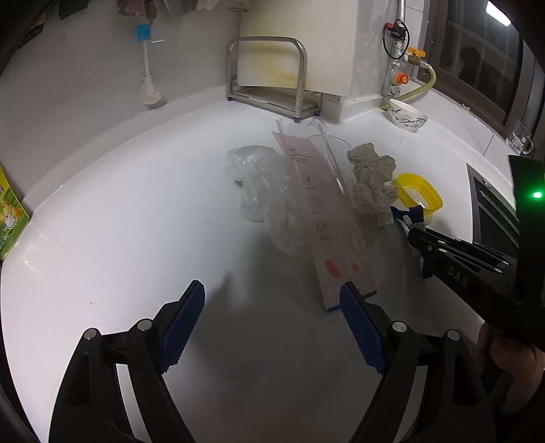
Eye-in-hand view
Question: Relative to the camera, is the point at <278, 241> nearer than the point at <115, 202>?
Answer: yes

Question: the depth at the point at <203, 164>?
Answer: roughly 0.263 metres

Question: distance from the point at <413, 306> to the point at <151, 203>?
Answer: roughly 0.300 metres

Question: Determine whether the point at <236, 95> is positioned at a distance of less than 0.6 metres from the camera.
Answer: yes

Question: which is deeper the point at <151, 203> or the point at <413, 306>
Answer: the point at <151, 203>

